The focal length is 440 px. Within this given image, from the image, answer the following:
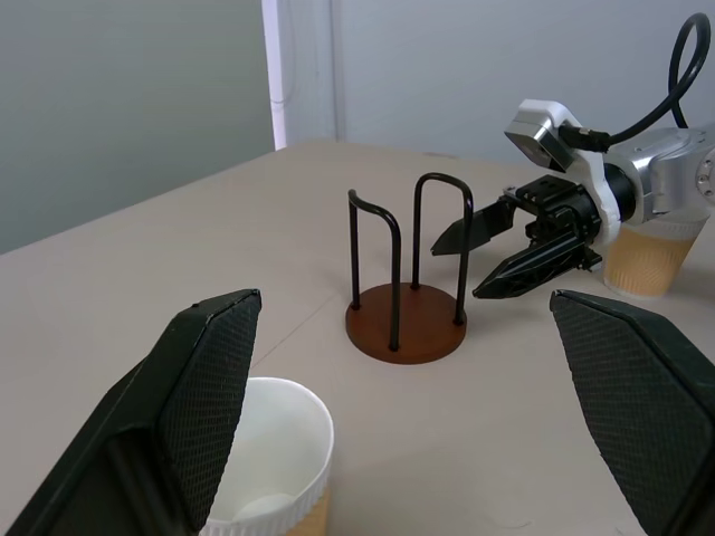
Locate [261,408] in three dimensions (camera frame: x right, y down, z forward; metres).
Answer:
(-0.045, 0.066, 0.208)

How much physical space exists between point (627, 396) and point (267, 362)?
29.7 centimetres

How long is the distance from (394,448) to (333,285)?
0.192 metres

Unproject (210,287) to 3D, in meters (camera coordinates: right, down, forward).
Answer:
(-0.143, 0.017, 0.431)

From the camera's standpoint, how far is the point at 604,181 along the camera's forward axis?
11.69 inches

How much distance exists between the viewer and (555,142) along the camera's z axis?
0.283 meters

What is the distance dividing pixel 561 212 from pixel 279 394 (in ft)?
0.704

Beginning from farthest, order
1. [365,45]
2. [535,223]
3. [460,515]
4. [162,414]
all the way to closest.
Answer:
[365,45] → [535,223] → [460,515] → [162,414]

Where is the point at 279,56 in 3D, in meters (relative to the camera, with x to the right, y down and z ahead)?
(-0.167, -0.464, 0.949)

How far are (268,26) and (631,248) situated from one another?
0.827m

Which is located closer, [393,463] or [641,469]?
[641,469]

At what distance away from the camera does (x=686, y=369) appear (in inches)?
2.53

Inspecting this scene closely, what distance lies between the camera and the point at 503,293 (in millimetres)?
302

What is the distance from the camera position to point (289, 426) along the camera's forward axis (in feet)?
0.675

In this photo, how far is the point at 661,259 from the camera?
14.64 inches

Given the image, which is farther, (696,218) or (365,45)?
(365,45)

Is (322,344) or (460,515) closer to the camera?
(460,515)

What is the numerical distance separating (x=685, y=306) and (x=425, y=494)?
28.6 centimetres

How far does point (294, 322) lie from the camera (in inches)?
15.01

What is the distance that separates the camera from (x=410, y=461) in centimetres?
25.9

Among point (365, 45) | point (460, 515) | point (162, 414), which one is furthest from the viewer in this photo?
point (365, 45)

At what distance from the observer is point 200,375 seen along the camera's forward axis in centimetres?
6.9

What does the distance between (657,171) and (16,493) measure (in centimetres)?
45.4
